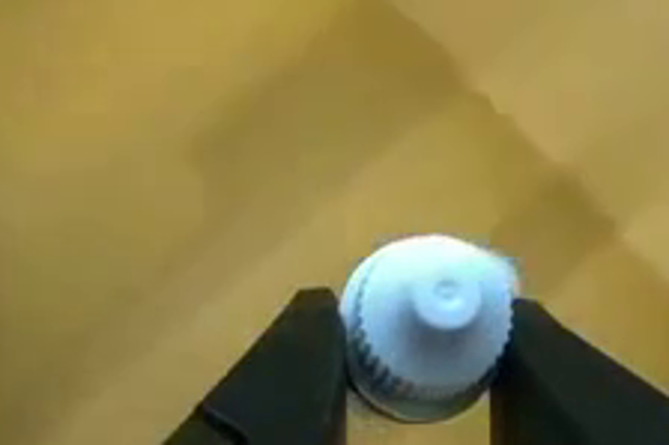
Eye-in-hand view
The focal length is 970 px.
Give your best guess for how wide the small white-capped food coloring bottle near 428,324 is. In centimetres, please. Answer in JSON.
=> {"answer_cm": 1.6}
